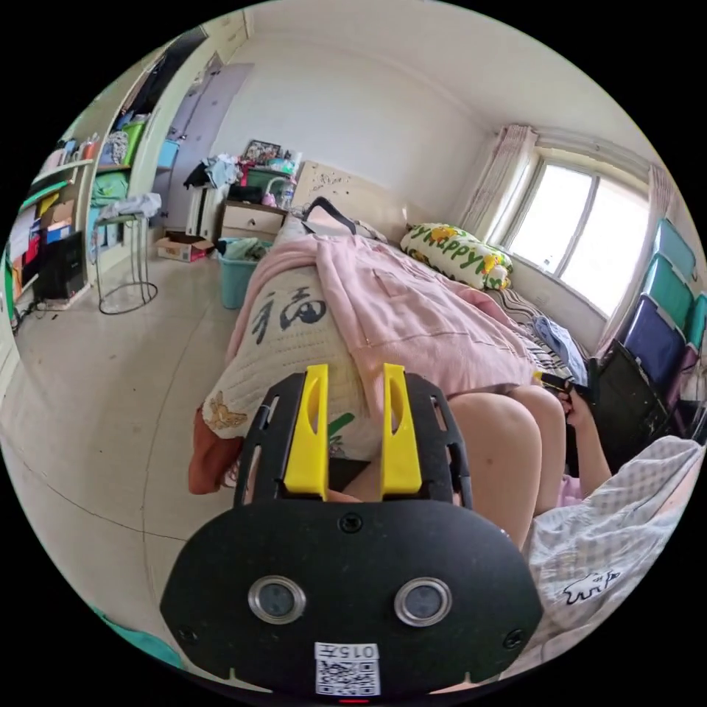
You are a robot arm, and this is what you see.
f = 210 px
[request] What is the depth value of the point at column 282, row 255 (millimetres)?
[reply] approximately 427 millimetres
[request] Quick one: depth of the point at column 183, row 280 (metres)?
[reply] approximately 1.099 metres
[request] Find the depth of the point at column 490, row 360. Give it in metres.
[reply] approximately 0.320 metres
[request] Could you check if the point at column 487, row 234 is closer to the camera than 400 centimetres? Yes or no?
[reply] yes
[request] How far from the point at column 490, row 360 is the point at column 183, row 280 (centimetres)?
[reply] approximately 176.2 centimetres
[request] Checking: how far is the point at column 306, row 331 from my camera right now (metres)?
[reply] approximately 0.213 metres
